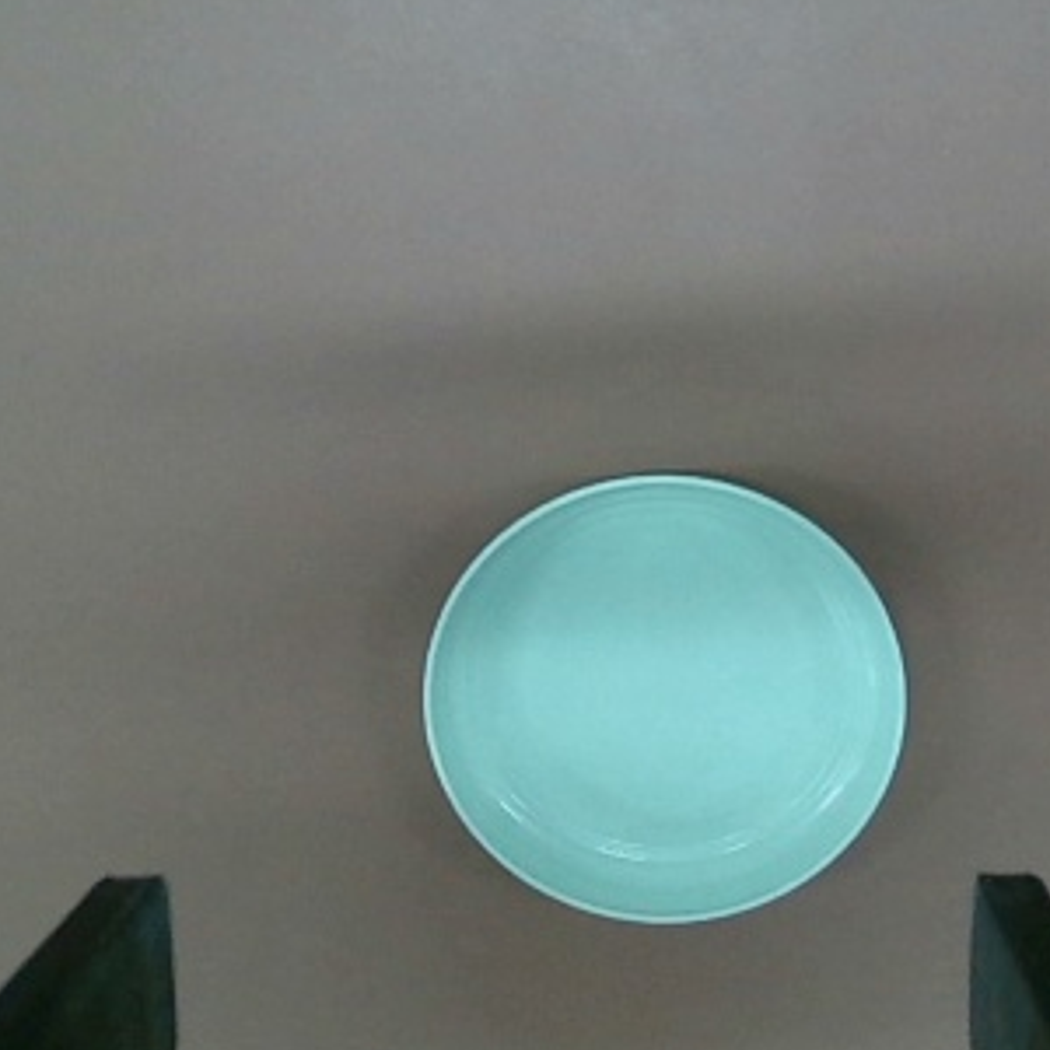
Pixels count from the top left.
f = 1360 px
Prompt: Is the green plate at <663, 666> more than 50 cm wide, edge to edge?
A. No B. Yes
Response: A.

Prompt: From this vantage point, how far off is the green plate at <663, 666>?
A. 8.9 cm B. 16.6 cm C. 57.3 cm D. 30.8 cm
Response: C.

